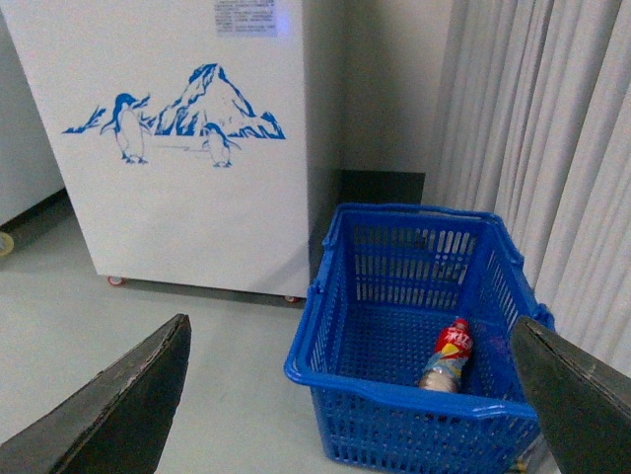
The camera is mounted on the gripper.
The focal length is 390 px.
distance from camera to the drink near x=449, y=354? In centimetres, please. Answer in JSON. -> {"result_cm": 65.8}
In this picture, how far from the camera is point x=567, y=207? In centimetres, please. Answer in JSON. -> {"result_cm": 48.9}
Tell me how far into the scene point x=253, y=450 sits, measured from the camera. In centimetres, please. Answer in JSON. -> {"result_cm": 63.3}
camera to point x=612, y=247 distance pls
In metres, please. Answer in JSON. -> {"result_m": 0.415}
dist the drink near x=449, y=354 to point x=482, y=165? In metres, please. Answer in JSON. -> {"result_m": 0.413}
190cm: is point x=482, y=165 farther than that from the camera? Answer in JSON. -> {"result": false}
